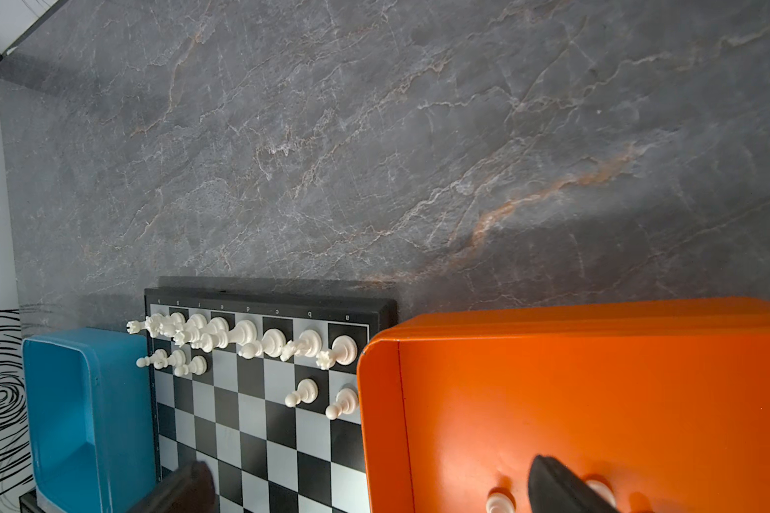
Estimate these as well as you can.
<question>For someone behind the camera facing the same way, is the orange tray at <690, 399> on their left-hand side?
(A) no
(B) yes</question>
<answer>A</answer>
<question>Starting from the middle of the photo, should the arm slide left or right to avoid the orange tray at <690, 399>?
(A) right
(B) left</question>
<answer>B</answer>
